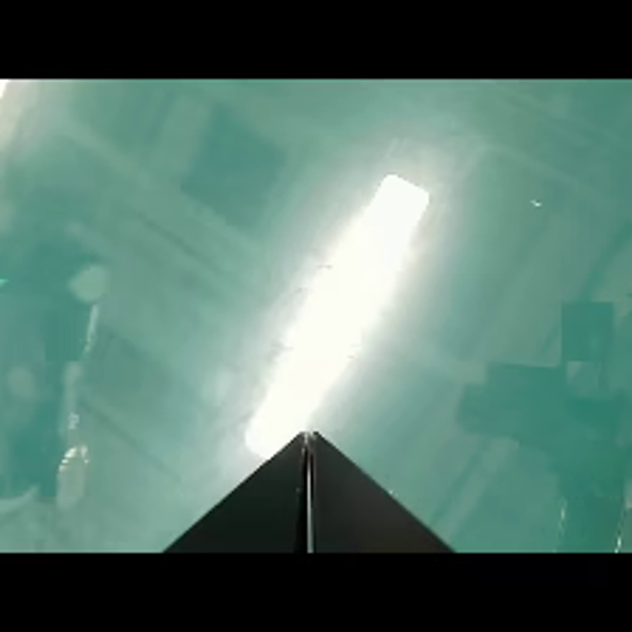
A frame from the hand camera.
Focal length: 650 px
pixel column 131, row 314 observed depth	0.357 m
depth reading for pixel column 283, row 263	0.329 m
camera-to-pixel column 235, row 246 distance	0.336 m
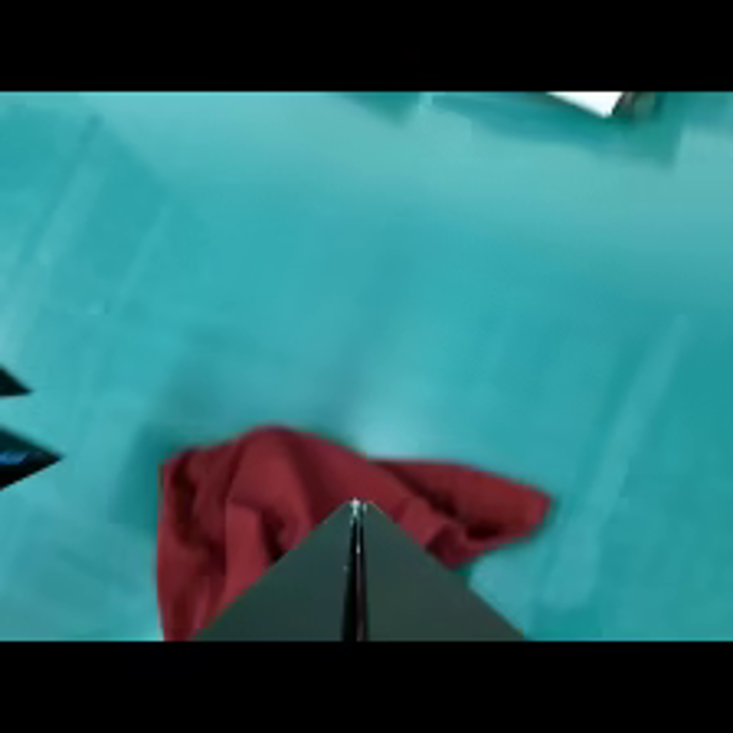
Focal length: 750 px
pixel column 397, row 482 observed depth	0.503 m
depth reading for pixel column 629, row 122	0.545 m
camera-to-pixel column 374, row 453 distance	0.528 m
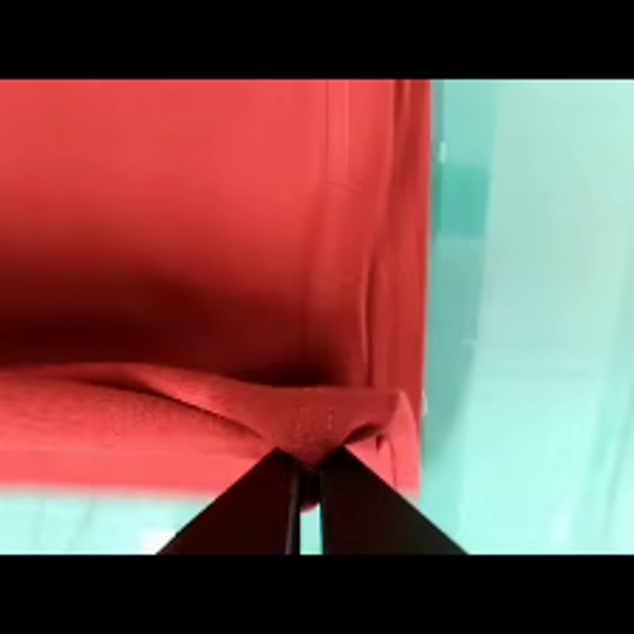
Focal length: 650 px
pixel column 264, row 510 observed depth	0.120 m
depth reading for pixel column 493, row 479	0.269 m
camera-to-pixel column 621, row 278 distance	0.230 m
